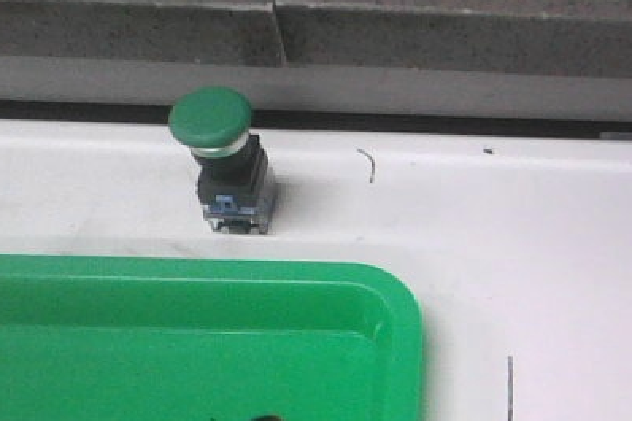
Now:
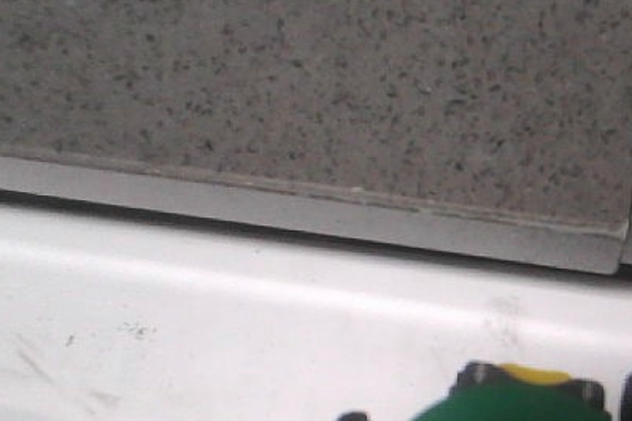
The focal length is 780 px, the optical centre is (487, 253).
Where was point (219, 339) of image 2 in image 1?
[27, 167]
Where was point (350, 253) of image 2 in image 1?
[128, 119]
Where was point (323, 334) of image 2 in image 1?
[104, 161]
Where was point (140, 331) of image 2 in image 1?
out of view
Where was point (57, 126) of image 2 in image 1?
out of view
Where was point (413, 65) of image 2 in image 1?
out of view
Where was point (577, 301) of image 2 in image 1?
[285, 136]
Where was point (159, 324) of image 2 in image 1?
out of view
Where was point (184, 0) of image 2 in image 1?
out of view
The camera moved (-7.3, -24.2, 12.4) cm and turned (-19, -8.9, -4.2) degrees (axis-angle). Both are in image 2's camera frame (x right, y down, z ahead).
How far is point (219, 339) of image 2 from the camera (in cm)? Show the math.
Match in image 1: (27, 167)
Lens distortion: small
Corrected for the turn = (27, 167) rotated by (19, 8.9, 4.2) degrees = (159, -129)
Parallax in y = -129 - 339 = -468 px
Pixels from centre = -129 - 253 = -382 px
Depth = (focal length · move down - pixels from centre · move ahead) / parallax = (780 · (-24.2) - (-382) · 12.4) / (-468) = (-18876 - (-4736.8)) / (-468) = -14139.2 / (-468) = 30.2 cm
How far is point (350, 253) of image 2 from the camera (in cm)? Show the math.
Match in image 1: (128, 119)
Lens distortion: small
Corrected for the turn = (128, 119) rotated by (19, 8.9, 4.2) degrees = (253, -182)
Parallax in y = -182 - 253 = -435 px
Pixels from centre = -182 - 253 = -435 px
Depth = (focal length · move down - pixels from centre · move ahead) / parallax = (780 · (-24.2) - (-435) · 12.4) / (-435) = (-18876 - (-5394)) / (-435) = -13482 / (-435) = 31.0 cm
